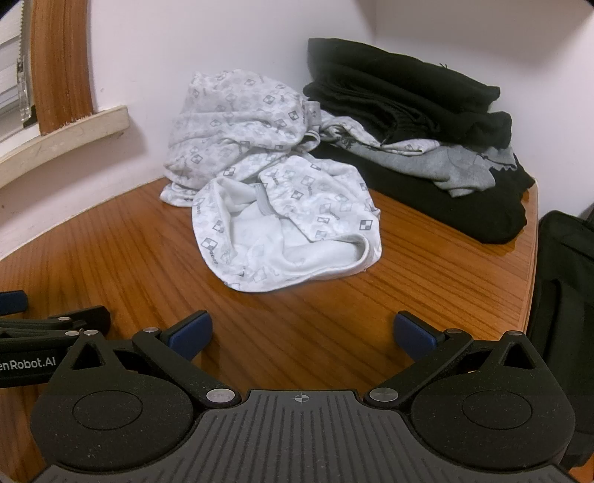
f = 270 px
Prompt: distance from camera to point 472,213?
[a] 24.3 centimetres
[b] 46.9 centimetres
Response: a

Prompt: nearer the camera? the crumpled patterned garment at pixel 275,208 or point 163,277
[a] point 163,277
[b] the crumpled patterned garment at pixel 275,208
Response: a

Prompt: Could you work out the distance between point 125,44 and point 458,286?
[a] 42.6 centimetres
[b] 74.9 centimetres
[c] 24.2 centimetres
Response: a

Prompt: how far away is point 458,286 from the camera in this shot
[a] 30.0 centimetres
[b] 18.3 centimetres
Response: b

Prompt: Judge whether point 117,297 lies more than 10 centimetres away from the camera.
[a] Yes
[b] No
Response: a

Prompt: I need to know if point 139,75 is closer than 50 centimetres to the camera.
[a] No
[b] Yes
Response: b

